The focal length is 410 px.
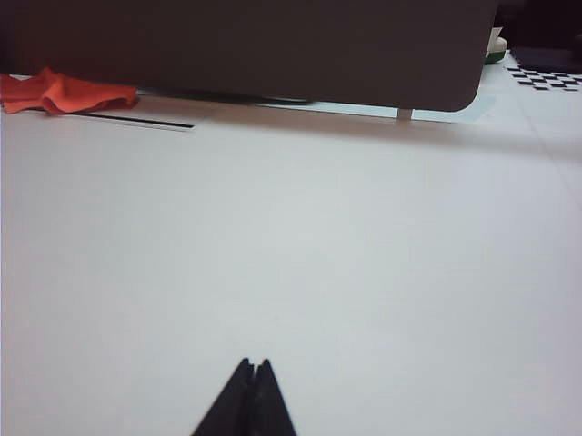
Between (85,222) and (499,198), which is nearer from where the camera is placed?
(85,222)

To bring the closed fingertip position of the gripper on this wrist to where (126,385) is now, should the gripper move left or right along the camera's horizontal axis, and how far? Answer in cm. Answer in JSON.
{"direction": "left", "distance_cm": 9.7}

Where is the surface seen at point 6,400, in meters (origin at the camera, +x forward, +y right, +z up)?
(0.249, -0.175, -0.111)

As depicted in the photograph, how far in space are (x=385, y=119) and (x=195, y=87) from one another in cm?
34.5

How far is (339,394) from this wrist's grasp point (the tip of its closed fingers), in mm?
180

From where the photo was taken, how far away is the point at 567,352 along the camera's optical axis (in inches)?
11.23

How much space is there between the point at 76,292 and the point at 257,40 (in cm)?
50.3

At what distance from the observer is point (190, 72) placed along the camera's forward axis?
742 millimetres

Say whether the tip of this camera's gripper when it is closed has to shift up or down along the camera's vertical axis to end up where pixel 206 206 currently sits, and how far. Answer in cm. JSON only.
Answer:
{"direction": "up", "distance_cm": 4.8}

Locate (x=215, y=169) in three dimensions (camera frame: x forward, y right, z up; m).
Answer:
(0.526, -0.102, 0.060)

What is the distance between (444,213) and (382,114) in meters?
0.329

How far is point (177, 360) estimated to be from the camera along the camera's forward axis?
277 mm

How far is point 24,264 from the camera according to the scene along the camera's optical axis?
360mm

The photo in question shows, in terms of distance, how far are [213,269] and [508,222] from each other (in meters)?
0.301

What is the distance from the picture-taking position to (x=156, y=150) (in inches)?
22.68

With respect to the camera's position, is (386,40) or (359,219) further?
(386,40)

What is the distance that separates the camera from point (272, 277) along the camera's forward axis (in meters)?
0.350

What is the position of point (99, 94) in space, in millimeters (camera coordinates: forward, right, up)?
(736, -348, 216)

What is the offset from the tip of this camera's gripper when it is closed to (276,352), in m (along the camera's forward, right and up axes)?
(0.187, -0.004, -0.056)

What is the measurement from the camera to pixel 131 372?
268 mm

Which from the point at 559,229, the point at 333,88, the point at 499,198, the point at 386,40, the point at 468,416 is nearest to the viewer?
the point at 468,416

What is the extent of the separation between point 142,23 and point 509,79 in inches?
30.69

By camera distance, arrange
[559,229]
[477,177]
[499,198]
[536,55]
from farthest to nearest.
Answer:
[536,55]
[477,177]
[499,198]
[559,229]

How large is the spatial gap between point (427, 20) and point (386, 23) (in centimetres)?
5.9

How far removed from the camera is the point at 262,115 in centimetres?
70.8

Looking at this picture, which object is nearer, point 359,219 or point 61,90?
point 359,219

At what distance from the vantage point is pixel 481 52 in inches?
23.69
